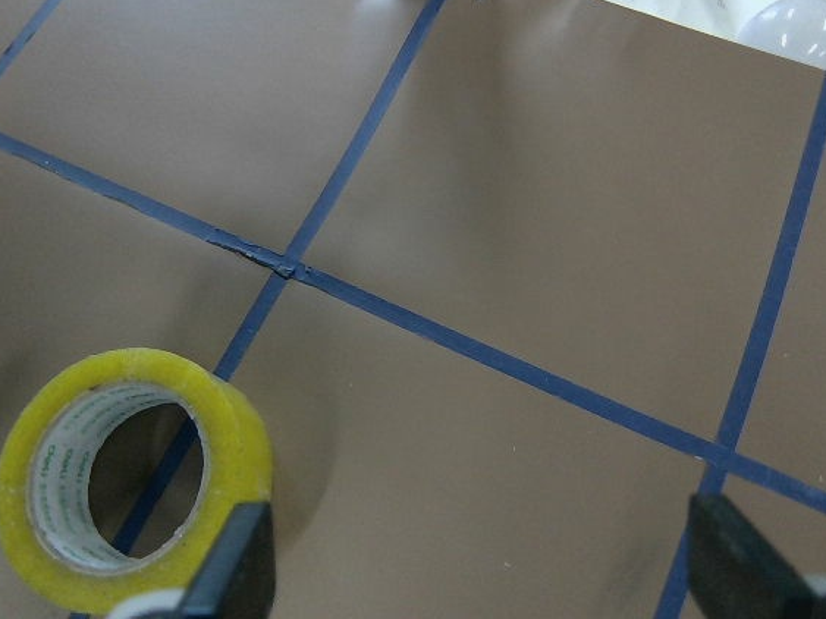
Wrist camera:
How far off are the gripper fingertips from the tape near (52, 541), in cm? -> around 22.7 cm
